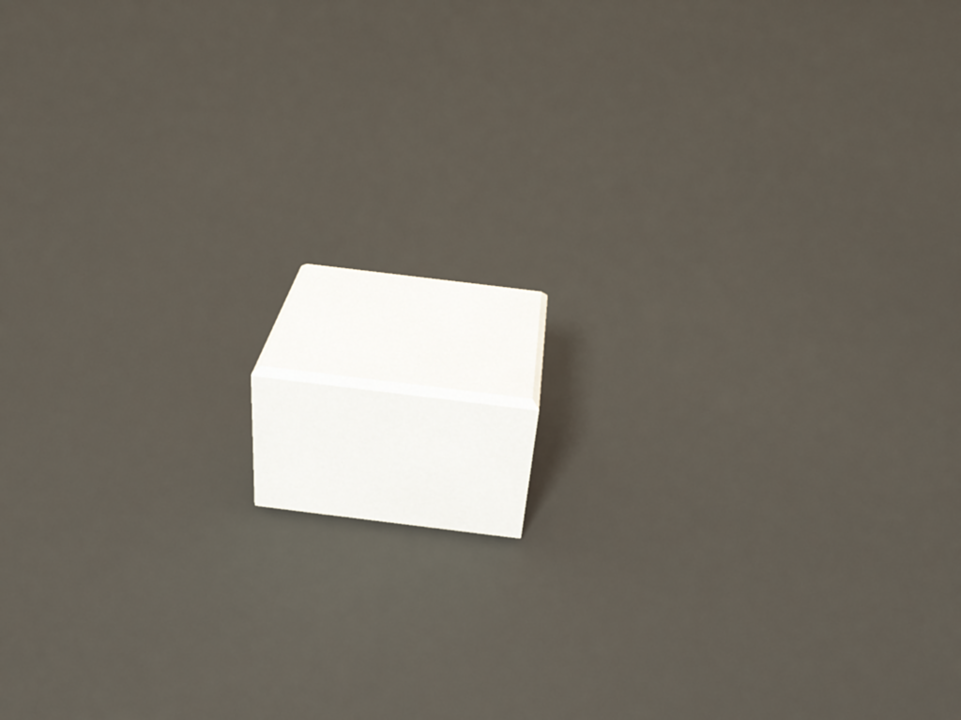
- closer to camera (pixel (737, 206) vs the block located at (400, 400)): the block located at (400, 400)
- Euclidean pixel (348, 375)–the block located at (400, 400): 0.009 m
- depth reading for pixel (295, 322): 0.193 m
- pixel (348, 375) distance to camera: 0.181 m
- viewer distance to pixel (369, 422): 0.184 m
